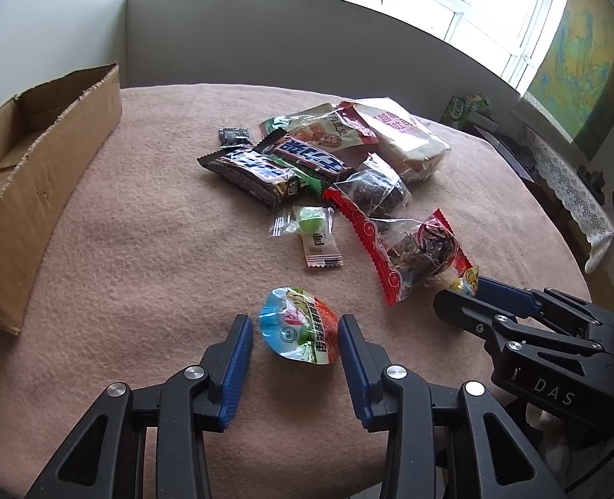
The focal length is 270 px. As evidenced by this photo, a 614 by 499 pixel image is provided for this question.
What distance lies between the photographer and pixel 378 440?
0.327ft

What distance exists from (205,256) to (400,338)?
11.8cm

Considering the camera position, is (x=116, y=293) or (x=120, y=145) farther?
(x=120, y=145)

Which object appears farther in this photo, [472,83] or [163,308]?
[472,83]

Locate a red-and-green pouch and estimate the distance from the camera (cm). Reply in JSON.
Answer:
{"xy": [322, 130], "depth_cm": 22.2}

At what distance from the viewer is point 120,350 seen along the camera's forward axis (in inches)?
3.78

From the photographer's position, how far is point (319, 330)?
0.366 ft

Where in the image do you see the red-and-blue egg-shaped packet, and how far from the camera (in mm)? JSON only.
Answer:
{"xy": [297, 326], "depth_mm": 110}

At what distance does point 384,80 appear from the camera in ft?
2.404

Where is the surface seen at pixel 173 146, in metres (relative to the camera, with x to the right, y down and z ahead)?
(-0.113, -0.088, 0.197)

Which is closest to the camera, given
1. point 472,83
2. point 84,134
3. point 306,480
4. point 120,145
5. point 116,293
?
point 306,480

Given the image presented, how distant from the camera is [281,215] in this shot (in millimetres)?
169

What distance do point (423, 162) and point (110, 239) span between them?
258 mm

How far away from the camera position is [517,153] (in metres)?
0.831

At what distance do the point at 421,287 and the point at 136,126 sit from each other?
0.291 metres

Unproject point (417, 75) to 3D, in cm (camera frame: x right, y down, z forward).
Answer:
(38.6, -59.5, 72.4)

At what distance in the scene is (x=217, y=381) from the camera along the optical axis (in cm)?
7.1

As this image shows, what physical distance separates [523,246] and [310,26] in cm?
73.7

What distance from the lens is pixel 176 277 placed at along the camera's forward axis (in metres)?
0.129
